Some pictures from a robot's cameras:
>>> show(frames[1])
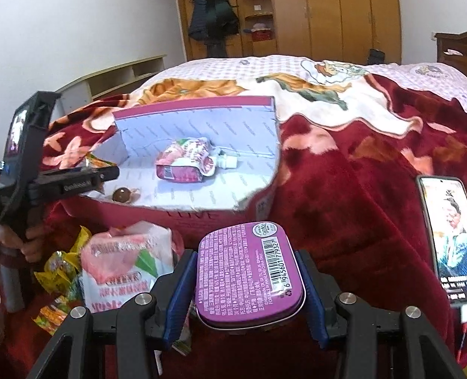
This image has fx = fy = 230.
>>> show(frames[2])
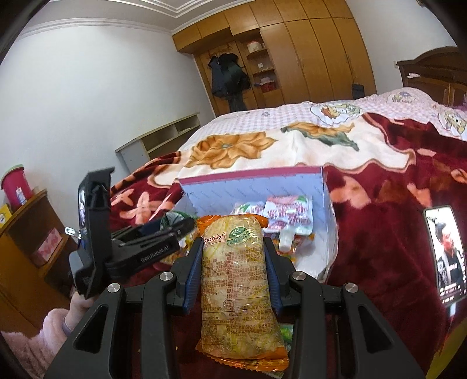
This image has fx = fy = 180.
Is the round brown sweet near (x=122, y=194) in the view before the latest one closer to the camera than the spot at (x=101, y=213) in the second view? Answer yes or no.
no
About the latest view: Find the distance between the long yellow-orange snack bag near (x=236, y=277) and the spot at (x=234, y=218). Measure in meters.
approx. 0.040 metres
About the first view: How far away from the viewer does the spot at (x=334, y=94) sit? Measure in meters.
approx. 0.593 metres
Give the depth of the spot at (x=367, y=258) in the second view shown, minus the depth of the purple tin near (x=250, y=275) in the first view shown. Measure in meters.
0.067 metres
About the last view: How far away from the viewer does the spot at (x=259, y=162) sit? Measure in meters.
approx. 0.516 metres
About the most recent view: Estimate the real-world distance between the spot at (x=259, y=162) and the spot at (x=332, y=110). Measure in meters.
approx. 0.596 metres
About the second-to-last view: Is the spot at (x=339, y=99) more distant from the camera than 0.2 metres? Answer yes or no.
yes
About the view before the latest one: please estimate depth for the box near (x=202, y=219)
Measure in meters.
approx. 0.170 metres
